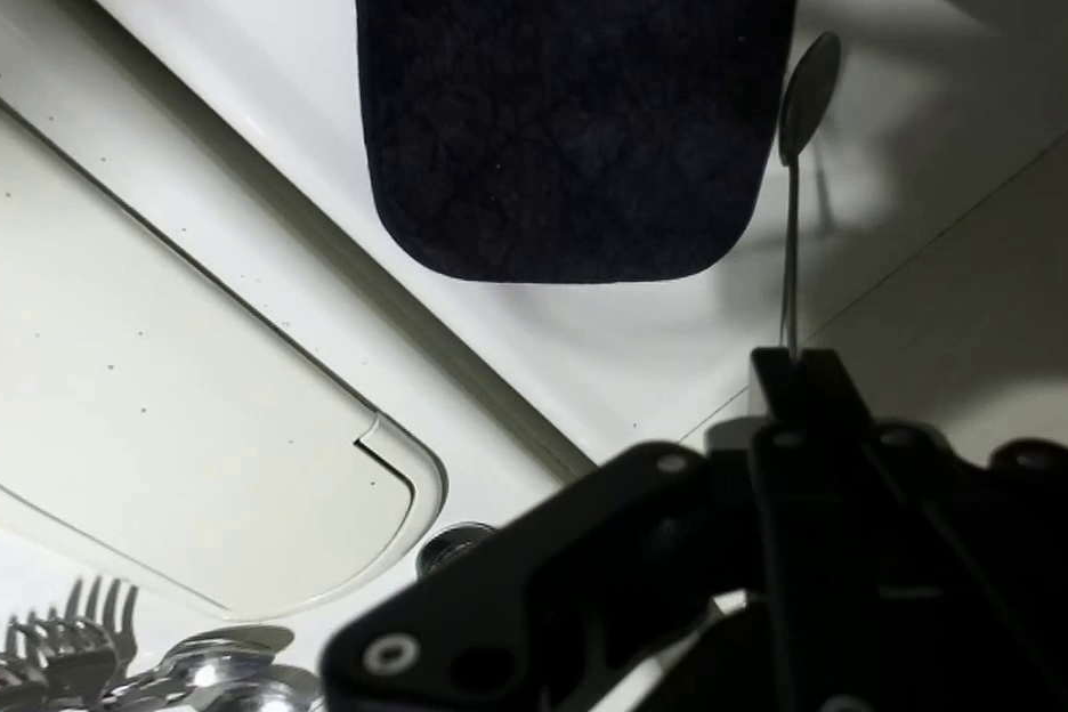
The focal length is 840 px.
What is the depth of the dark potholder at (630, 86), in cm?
31.0
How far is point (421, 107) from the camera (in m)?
0.280
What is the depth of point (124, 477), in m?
0.304
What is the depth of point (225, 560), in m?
0.337
